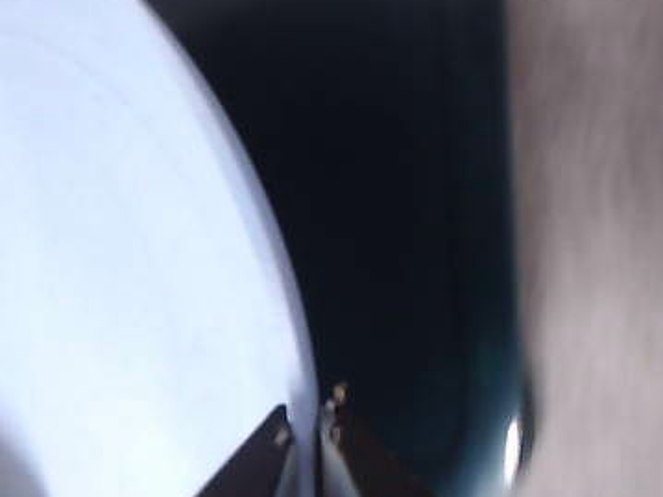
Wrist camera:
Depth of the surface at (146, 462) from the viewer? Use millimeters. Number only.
169

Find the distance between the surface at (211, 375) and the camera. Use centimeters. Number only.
15.5

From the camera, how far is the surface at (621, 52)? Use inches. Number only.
6.7

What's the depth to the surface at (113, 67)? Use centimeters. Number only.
15.0

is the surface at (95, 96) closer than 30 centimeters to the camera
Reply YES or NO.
YES.

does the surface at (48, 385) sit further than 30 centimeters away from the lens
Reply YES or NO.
NO.

